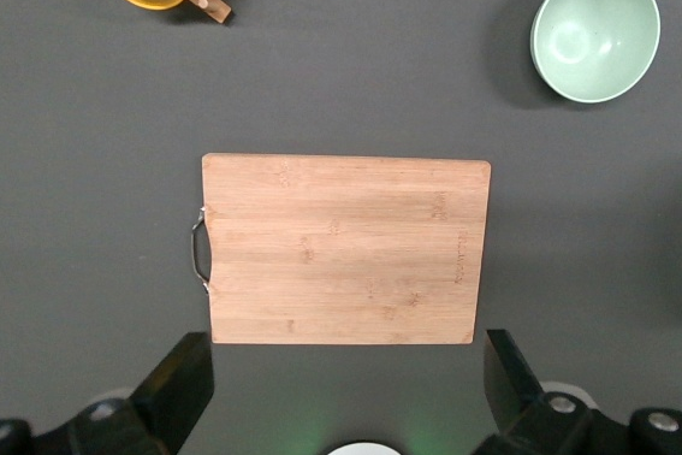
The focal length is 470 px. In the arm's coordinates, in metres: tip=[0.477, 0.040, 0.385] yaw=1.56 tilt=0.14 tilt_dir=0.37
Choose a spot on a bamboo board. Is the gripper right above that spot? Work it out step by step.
Bamboo board: at (344, 249)
Going straight down, the gripper lands at: (351, 166)
Error right in the image ≈ -0.011 m
Error up in the image ≈ -0.101 m
Image right, in the arm's axes = (cos(yaw), sin(yaw)) = (cos(1.56), sin(1.56)) = (0.011, 1.000)
Image up, in the arm's axes = (-sin(yaw), cos(yaw)) = (-1.000, 0.011)
Move = error right × image right + error up × image up = -0.011 × (0.011, 1.000) + (-0.101) × (-1.000, 0.011) = (0.101, -0.012) m
Target = tip + move = (0.477, 0.040) + (0.101, -0.012) = (0.578, 0.028) m
Distance to move = √(0.101² + (-0.012)²) = 0.102 m
Lined up (within 0.02 m)? 0.102 ≥ 0.02, so no
